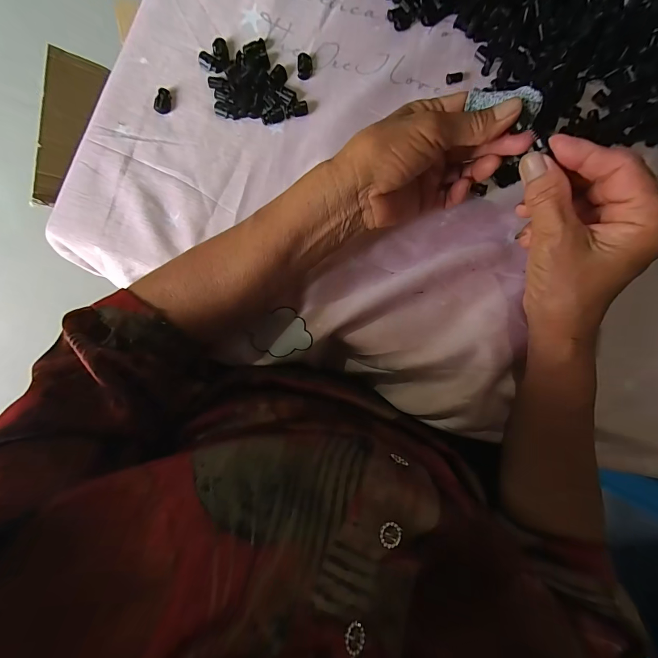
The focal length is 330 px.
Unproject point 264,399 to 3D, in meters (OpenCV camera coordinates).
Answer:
(-0.050, 0.055, 0.257)

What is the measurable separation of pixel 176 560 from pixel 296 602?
5.5cm

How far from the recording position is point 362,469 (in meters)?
0.172

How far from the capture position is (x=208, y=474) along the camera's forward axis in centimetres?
15.9

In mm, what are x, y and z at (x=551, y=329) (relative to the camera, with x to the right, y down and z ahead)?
(149, 0, 223)

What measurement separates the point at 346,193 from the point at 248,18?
241 millimetres

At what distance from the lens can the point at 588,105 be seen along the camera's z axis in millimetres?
307

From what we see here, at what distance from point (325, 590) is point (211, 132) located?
1.164 feet

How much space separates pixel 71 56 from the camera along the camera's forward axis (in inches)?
23.55

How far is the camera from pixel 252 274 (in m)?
0.237

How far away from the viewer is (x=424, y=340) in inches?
11.39

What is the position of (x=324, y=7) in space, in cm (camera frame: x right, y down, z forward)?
(-0.4, -30.6, 31.7)

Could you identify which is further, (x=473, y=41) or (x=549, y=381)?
(x=473, y=41)

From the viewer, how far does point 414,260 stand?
0.292 m

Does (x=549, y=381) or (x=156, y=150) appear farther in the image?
(x=156, y=150)

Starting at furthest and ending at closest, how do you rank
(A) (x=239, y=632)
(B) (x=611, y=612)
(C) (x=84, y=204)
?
1. (C) (x=84, y=204)
2. (B) (x=611, y=612)
3. (A) (x=239, y=632)

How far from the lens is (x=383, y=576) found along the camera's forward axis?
162 millimetres

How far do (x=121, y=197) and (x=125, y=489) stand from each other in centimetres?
26.1

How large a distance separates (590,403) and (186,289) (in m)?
0.298

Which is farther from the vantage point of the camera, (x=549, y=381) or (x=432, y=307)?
(x=432, y=307)

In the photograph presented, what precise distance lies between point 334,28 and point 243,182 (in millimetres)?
173

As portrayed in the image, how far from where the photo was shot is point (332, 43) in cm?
31.5

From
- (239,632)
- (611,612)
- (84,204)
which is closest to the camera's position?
(239,632)
